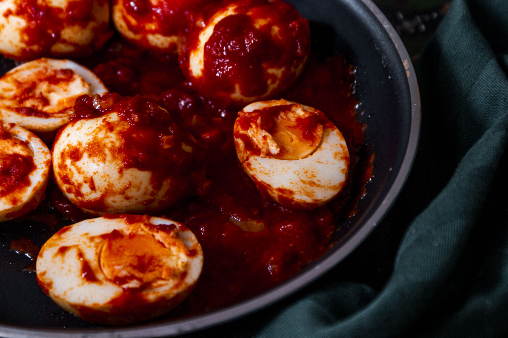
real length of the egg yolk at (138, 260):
3 centimetres
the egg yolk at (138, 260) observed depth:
20 centimetres
